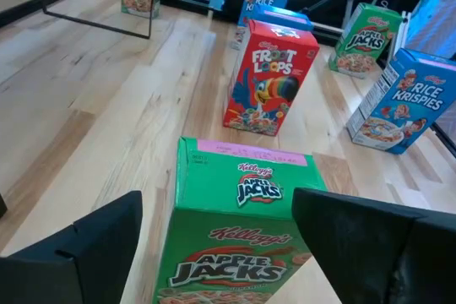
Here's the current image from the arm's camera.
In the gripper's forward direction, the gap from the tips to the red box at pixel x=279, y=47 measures 20.5 cm.
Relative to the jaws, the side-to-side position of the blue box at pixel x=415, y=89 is 25.6 cm right.
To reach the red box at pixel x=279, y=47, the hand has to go right.
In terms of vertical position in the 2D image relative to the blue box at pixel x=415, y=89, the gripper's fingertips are further down.
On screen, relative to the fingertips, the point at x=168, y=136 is higher.
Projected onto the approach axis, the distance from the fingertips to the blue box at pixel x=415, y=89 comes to 23.4 cm.
